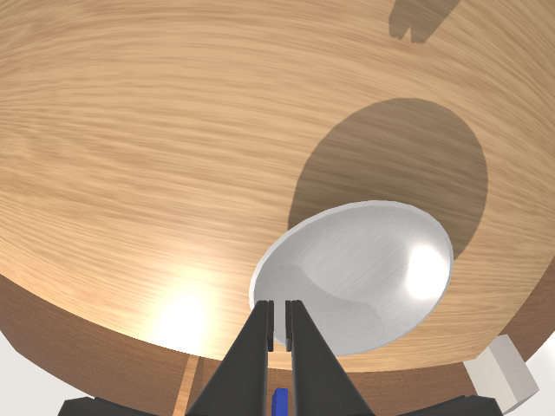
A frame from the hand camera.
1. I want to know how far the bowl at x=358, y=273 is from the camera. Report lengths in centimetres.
Estimated at 18.1 centimetres.
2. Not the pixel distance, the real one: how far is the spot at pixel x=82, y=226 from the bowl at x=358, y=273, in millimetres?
Around 227 millimetres, point to point.
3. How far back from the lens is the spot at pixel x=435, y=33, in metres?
0.110 metres.
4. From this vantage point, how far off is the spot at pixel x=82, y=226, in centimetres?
That's 17.5 centimetres.
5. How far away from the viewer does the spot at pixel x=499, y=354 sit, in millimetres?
About 1465 millimetres.
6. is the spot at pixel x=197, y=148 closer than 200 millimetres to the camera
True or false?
true
